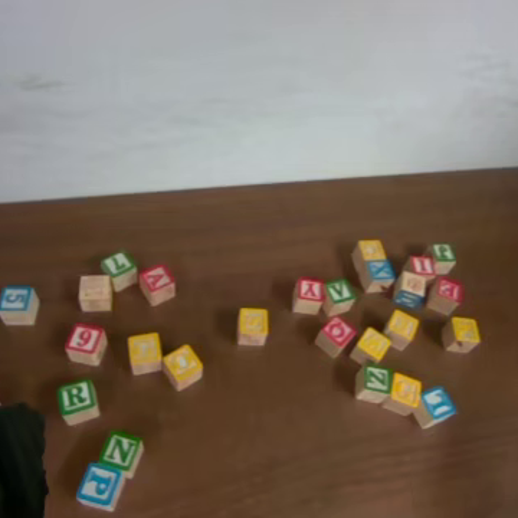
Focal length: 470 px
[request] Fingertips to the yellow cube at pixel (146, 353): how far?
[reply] Around 16.0 in.
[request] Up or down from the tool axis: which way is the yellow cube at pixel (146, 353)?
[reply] Down.
